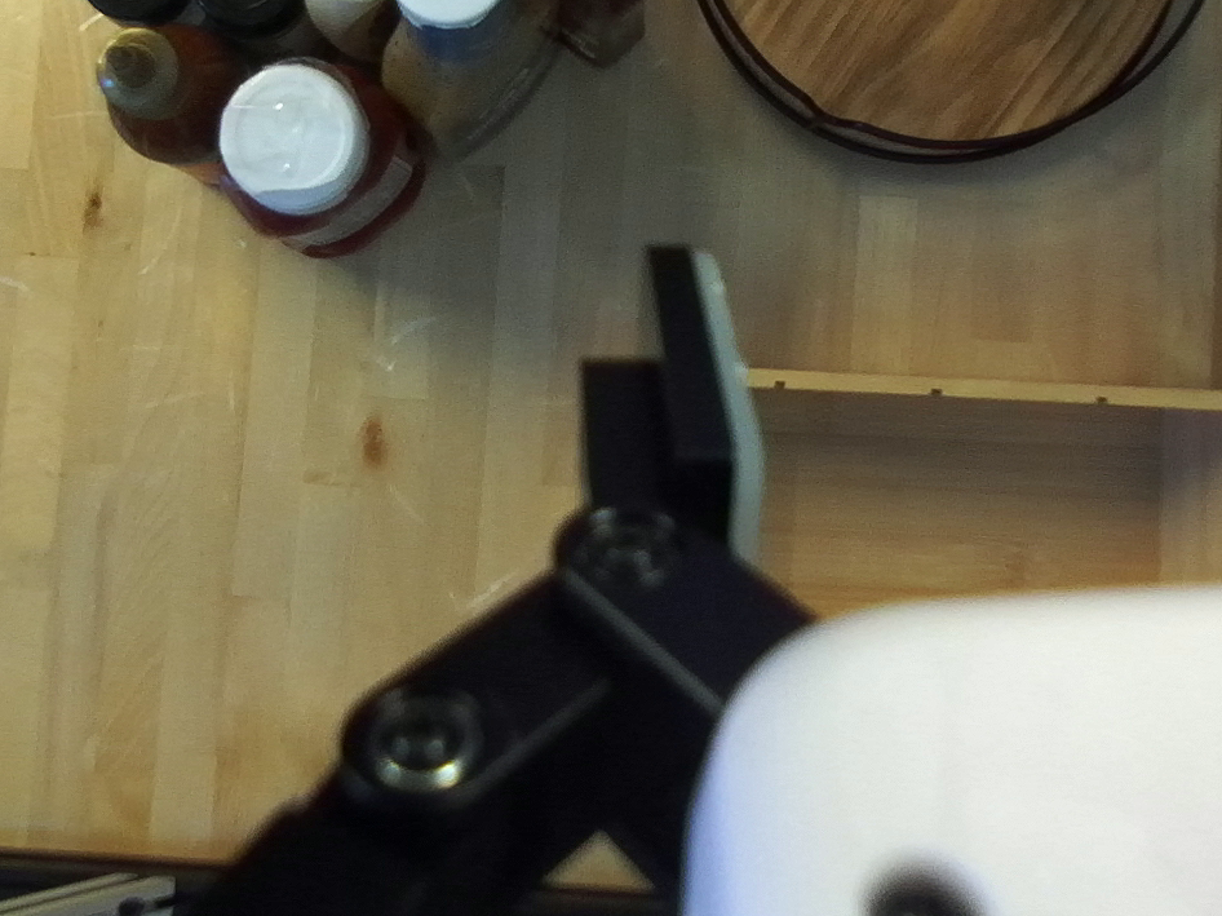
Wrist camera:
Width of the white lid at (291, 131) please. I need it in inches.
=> 2.1 in
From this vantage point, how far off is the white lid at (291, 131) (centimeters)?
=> 49.4 cm
